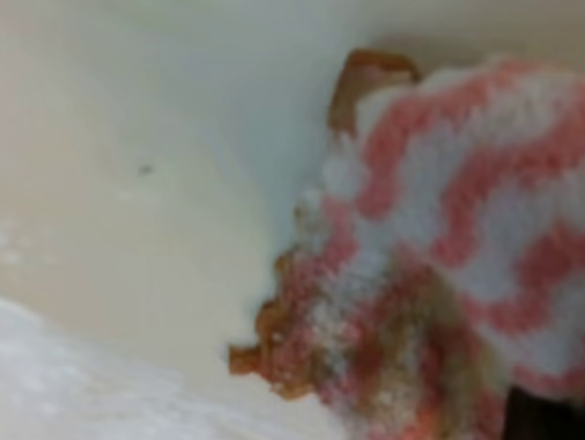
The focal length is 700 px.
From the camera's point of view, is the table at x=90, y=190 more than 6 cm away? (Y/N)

Y.

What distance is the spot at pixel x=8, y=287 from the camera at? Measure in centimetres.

Approximately 14 cm.

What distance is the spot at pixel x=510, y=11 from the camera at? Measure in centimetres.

Approximately 12 cm.

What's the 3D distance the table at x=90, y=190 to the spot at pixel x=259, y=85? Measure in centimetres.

Approximately 4 cm.

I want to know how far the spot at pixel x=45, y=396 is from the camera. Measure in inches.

Approximately 6 in.

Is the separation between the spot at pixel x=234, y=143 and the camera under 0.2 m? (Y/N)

Y.

